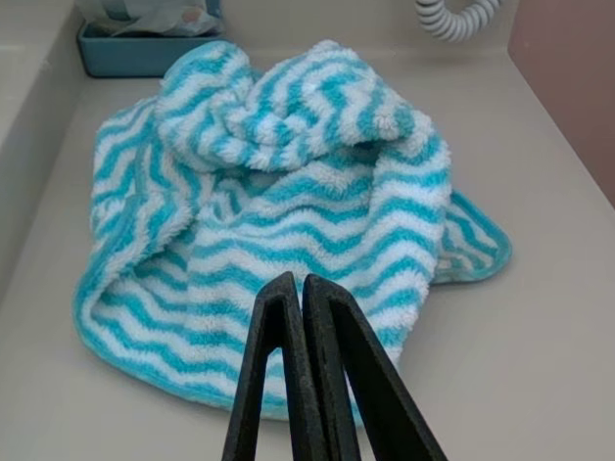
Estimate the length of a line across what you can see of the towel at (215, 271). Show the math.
Actual size ≈ 19.0 cm
Edges: (109, 363), (410, 105)
Apparent size = sqrt((410 - 109)^2 + (363 - 105)^2) = 396 px
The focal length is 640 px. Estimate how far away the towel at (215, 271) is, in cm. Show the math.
Depth = focal length * actual size / apparent size = 640 * 19.0 / 396 = 30.7 cm
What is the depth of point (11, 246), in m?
0.36
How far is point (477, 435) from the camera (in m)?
0.28
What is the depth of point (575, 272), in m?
0.35
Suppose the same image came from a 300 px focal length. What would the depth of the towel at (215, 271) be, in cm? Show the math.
Depth = focal length * actual size / apparent size = 300 * 19.0 / 396 = 14.4 cm
